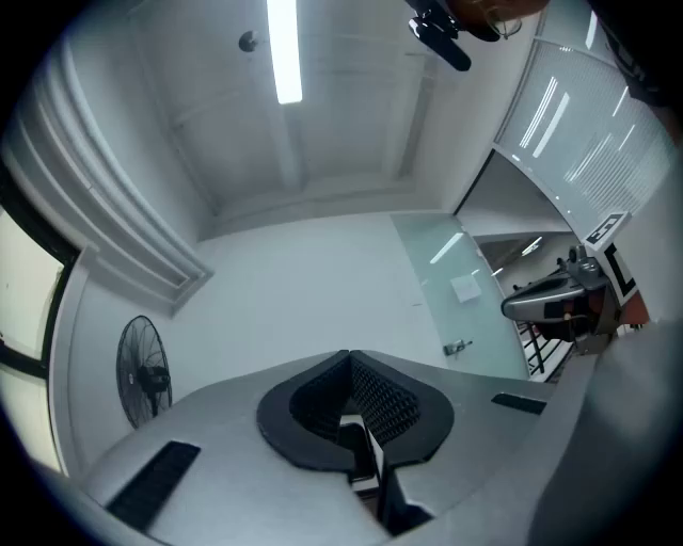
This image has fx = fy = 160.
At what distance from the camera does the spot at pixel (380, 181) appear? Approx. 7.4 ft
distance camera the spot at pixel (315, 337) Approx. 3.8 ft
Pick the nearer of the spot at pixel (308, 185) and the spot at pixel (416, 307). The spot at pixel (416, 307)
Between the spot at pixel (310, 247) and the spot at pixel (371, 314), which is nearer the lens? The spot at pixel (371, 314)
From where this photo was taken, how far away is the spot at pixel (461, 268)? Approx. 4.6 ft
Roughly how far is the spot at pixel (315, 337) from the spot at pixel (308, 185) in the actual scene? Approx. 6.9 ft
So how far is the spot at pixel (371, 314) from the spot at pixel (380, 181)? Approx. 6.7 ft
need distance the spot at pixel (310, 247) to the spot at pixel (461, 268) Approx. 5.0 ft
